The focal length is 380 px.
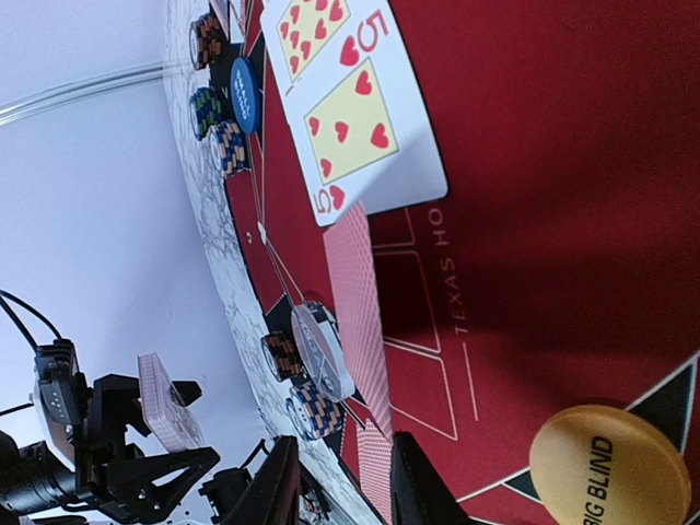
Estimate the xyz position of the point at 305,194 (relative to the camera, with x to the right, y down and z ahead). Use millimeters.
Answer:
(-17, -31, 178)

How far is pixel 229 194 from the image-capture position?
328 millimetres

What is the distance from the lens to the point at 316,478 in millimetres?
419

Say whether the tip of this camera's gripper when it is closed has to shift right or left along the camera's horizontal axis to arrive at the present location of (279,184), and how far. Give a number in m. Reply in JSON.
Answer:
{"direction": "left", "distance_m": 0.036}

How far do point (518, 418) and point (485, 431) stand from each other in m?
0.019

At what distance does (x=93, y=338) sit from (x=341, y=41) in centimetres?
70.7

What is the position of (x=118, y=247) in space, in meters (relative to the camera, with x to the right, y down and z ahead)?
(-0.416, -0.023, 0.623)

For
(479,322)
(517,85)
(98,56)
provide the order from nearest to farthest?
(517,85) < (479,322) < (98,56)

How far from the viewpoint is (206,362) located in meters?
0.685

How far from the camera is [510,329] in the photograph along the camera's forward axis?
0.089 m

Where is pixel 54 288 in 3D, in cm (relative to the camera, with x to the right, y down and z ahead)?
(-53.8, 5.3, 56.6)

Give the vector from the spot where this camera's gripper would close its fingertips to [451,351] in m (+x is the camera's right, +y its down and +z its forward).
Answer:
(0.034, -0.023, 0.021)

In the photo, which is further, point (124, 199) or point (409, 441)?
point (124, 199)

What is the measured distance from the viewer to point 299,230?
200mm

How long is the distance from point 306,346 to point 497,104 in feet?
0.576

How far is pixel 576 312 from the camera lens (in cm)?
7.0

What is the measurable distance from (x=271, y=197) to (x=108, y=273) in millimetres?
557

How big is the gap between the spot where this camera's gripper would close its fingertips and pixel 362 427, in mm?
120

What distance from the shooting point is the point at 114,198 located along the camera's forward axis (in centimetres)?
62.2

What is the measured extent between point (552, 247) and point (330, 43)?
10.1 centimetres

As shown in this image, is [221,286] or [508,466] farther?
[221,286]

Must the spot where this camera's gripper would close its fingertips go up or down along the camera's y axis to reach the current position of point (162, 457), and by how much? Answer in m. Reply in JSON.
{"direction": "down", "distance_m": 0.079}

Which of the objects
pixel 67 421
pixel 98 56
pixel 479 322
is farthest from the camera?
pixel 98 56

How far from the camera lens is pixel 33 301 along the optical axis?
0.546 metres

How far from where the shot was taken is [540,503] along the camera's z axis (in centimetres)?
9.0

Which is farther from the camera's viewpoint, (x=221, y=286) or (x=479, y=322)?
(x=221, y=286)

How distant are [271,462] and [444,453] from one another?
8.6 centimetres
